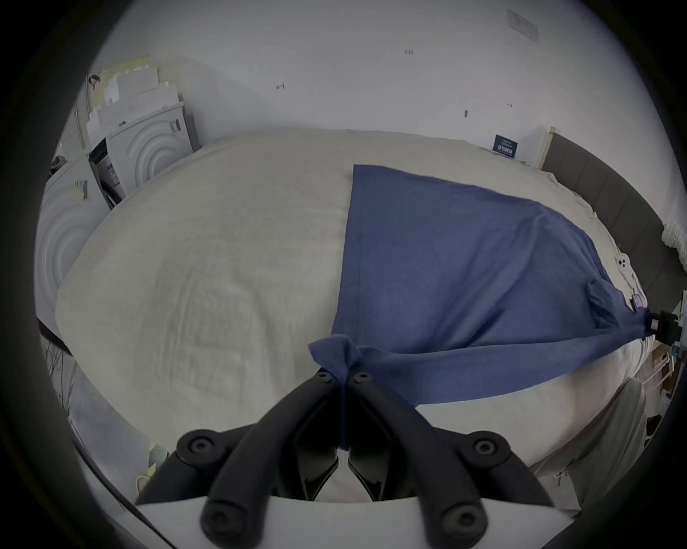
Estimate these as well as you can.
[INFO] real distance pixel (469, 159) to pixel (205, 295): 83 cm
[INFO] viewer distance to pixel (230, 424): 12 cm
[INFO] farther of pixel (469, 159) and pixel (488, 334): Pixel (469, 159)
